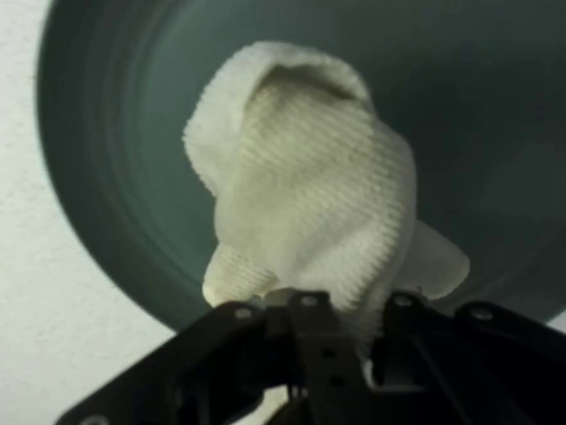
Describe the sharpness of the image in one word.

Blurry

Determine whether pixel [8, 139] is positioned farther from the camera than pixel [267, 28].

Yes

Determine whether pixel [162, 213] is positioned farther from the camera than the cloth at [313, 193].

Yes

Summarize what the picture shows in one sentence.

A black gripper is at a crumpled off-white textured cloth over a round dark green dish on a pale surface.

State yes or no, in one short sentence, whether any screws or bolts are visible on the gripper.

Yes, there are round screw heads on the gripper.

